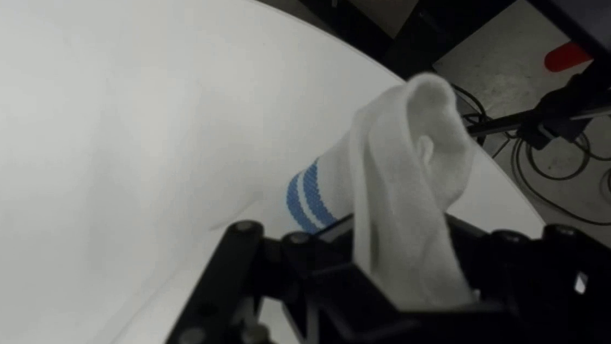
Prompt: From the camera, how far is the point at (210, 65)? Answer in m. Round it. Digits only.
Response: 0.29

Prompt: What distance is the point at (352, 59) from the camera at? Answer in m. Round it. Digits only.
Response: 0.28

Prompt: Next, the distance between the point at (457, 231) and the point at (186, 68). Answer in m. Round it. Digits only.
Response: 0.24

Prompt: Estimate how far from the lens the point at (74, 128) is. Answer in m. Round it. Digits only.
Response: 0.31

